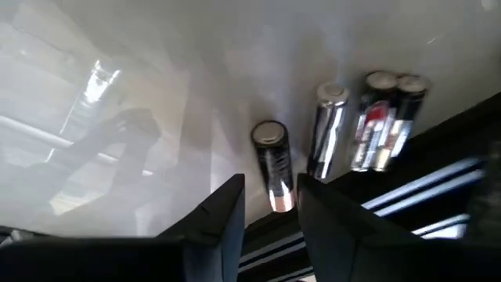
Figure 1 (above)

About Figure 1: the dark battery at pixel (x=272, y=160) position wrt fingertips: 0.1 centimeters to the left, then 1.2 centimeters up, then 0.1 centimeters back
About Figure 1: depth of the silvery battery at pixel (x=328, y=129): 9.5 centimeters
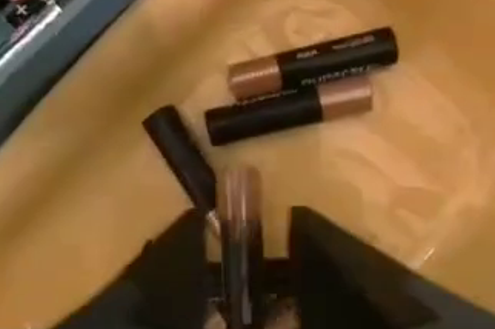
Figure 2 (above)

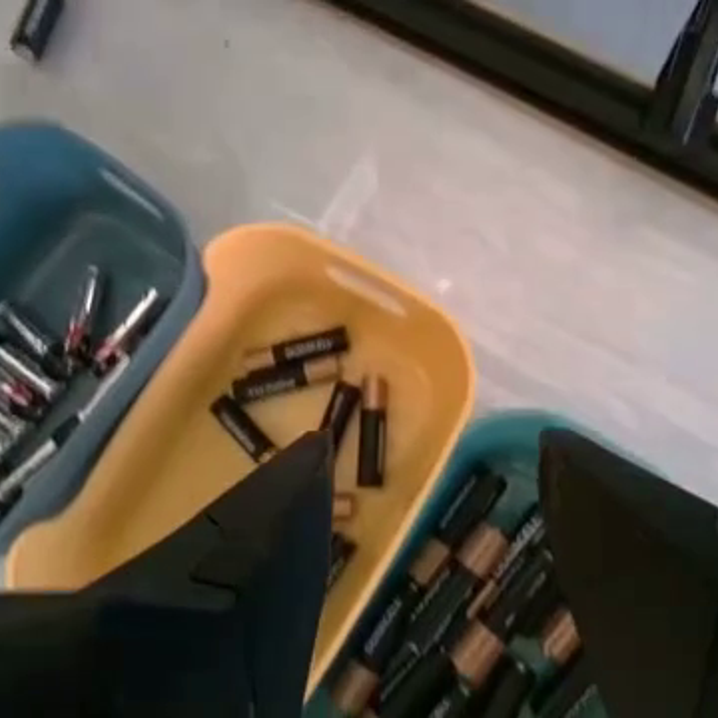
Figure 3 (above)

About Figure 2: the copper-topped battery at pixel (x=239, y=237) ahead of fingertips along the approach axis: 1.7 centimeters
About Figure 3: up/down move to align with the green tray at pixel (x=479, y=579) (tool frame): 10.0 centimeters down
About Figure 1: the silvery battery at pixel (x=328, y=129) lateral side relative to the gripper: right
